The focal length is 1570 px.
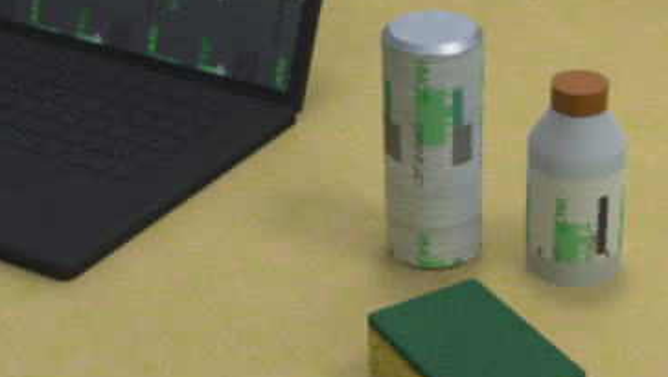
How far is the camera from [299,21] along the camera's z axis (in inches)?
39.23

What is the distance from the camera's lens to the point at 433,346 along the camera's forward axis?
0.722 metres

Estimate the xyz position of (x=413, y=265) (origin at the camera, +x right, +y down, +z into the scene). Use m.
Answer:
(0.043, 0.042, 0.849)

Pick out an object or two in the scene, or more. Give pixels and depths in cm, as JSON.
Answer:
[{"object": "bottle", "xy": [575, 184], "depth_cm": 80.1}, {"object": "laptop", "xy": [76, 11], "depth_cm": 108.8}]

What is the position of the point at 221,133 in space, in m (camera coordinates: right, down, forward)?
(-0.069, -0.034, 0.976)

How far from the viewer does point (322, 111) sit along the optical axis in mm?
1024

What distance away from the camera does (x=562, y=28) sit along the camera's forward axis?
112.8 cm

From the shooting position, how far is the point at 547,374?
699mm

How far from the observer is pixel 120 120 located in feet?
3.268

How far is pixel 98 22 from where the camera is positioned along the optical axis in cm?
107.8

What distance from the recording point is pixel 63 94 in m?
1.029
